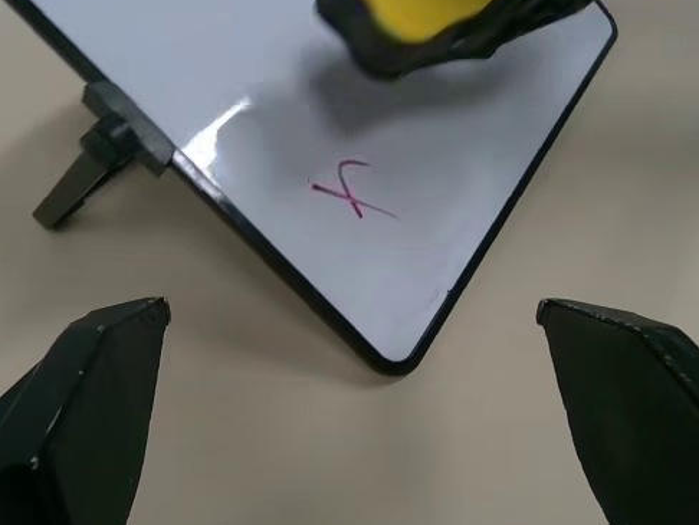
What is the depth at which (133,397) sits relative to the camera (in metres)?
0.08

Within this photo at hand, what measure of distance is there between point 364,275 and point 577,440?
10.6 centimetres

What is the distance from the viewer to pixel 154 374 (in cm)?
9.4

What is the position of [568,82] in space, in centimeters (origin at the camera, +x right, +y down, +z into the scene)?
(10.7, -8.8, 28.5)

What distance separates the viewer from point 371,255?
7.64 inches

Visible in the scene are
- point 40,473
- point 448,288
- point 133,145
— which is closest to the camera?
point 40,473

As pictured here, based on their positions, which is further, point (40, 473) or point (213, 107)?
point (213, 107)

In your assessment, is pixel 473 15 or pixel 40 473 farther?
pixel 473 15

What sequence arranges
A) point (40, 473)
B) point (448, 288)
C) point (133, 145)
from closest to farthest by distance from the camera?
point (40, 473) → point (133, 145) → point (448, 288)

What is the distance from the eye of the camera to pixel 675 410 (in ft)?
0.23

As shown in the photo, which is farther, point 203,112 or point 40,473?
point 203,112

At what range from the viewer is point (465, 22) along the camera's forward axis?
174mm

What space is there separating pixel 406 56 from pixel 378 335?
0.286 feet

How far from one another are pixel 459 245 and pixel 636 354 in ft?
0.46

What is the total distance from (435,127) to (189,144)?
0.10 meters

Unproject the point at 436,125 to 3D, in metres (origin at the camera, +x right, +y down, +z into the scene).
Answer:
(0.033, -0.053, 0.222)

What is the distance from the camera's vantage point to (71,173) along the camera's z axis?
0.17 metres

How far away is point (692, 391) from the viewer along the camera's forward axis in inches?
2.73

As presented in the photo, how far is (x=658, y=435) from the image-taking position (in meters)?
0.07

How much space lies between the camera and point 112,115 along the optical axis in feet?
0.45

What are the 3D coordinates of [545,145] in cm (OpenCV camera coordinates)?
(8.8, -5.2, 26.1)

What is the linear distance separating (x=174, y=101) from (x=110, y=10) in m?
0.03
